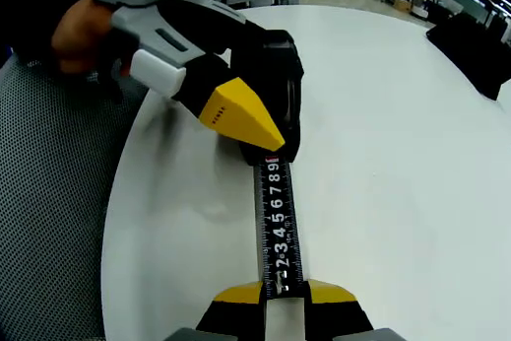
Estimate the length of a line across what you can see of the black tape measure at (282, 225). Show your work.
Actual span ≈ 2.4 cm
Endpoints: (258, 228), (296, 224)
Span in the image = √((296 - 258)² + (228 - 224)²) = 38 px
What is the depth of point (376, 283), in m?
0.120
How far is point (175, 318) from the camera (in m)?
0.111
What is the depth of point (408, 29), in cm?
33.0
